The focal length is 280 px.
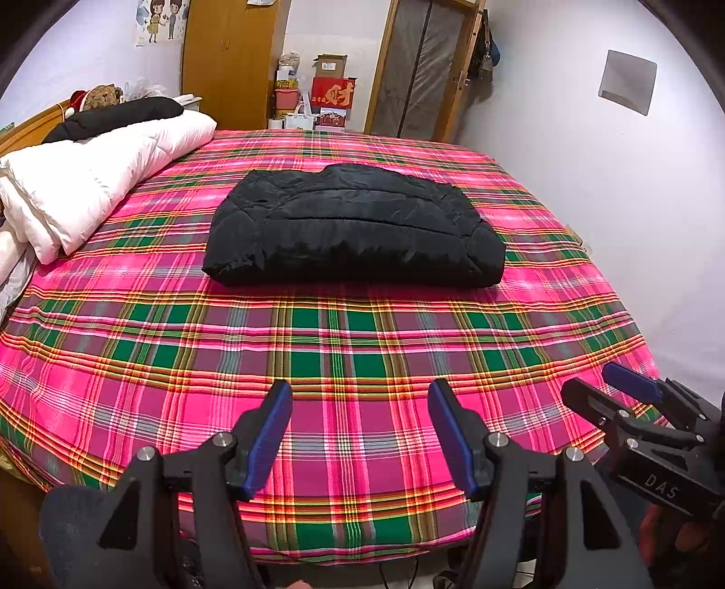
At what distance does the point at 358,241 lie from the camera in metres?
0.374

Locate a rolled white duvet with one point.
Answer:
(91, 181)

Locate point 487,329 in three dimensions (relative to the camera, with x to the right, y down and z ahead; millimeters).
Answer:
(210, 29, 417)

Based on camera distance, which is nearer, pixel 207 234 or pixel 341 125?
pixel 207 234

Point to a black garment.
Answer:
(118, 116)

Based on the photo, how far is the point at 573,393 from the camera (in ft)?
0.396

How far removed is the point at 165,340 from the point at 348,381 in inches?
10.16

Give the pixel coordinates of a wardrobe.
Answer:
[227, 59]

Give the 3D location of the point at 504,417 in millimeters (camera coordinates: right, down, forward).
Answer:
(198, 144, 319)

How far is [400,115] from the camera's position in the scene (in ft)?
8.477

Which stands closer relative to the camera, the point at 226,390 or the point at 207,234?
the point at 226,390

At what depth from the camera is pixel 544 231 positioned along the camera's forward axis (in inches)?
26.00

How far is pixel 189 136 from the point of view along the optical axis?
0.751m

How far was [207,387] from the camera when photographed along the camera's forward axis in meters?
0.289

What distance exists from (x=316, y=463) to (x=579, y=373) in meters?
0.459

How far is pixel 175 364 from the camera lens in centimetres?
29.8

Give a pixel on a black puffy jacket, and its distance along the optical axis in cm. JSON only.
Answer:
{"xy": [358, 227], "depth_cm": 37.8}

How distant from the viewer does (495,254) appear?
43.9cm

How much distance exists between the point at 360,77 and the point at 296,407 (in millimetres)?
2944

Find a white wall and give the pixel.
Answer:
(612, 204)

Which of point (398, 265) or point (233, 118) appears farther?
point (233, 118)

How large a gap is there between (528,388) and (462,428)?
13.90 inches
